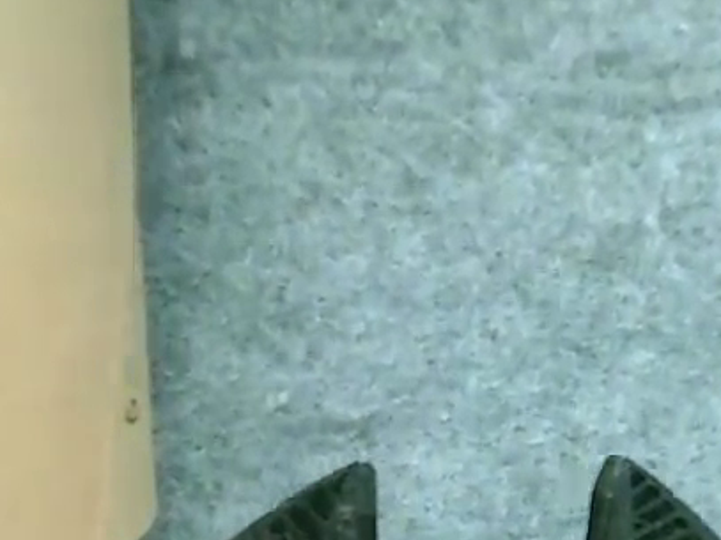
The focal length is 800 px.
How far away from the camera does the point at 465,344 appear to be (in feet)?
0.48

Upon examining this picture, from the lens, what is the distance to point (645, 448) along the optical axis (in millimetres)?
144

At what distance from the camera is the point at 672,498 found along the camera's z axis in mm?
108

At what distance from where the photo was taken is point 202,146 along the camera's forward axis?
0.483 feet

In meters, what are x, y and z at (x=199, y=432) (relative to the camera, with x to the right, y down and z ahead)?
(-0.029, 0.029, 0.145)

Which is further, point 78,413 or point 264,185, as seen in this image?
point 264,185

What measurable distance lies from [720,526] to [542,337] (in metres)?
0.05

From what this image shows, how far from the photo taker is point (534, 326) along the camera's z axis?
0.14m

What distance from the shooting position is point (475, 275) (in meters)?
0.15

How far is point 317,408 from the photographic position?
14.5cm

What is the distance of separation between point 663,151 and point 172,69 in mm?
90

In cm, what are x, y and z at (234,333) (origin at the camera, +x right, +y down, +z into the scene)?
(-2.2, 1.2, 14.6)

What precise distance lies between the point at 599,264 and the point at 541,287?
0.039 ft

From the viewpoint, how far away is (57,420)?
104 mm

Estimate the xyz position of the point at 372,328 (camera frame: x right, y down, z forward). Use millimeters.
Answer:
(2, 11, 145)

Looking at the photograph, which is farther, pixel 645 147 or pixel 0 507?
pixel 645 147

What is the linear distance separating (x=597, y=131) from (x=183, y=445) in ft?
0.31

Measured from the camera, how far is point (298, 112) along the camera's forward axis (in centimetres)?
14.7

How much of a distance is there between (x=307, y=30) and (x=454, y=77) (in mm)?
27

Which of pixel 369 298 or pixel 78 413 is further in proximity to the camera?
pixel 369 298

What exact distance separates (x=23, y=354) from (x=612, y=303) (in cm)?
9.8
